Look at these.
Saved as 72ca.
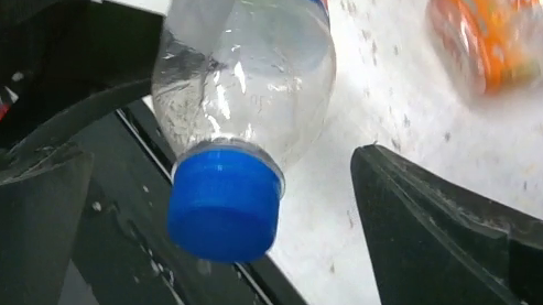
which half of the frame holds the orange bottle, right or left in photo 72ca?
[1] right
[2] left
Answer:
[1] right
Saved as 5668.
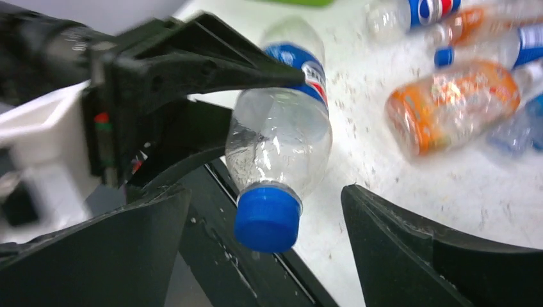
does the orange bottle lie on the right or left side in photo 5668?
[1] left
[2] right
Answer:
[2] right
